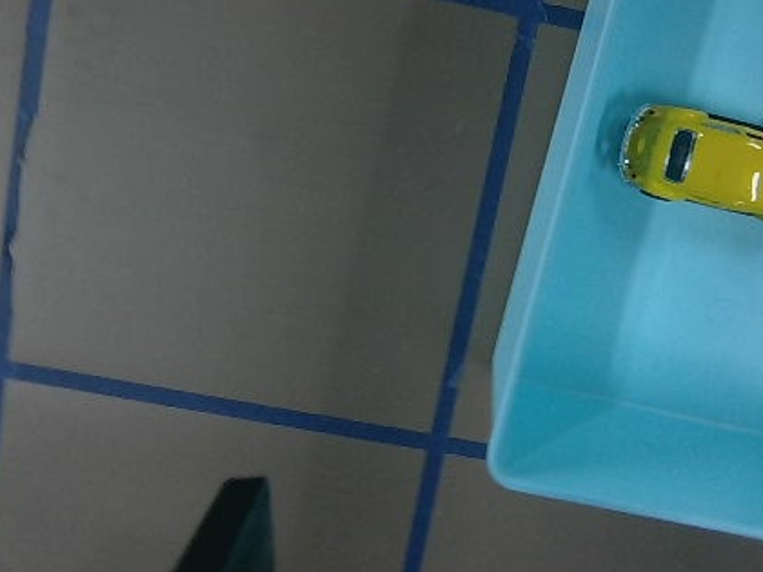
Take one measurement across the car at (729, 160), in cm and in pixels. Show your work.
Actual span ≈ 4.4 cm
Edges: (719, 207), (738, 120)
Span in pixels = √((738 - 719)² + (207 - 120)²) = 89 px
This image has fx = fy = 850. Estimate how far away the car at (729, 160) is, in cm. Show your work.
Distance from the camera = focal length × actual span / span in pixels = 850 × 4.4 / 89 = 42.0 cm
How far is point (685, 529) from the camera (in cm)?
49.4
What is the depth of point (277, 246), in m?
0.462
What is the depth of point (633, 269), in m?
0.462
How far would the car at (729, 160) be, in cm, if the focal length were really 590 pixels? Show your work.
Distance from the camera = focal length × actual span / span in pixels = 590 × 4.4 / 89 = 29.2 cm
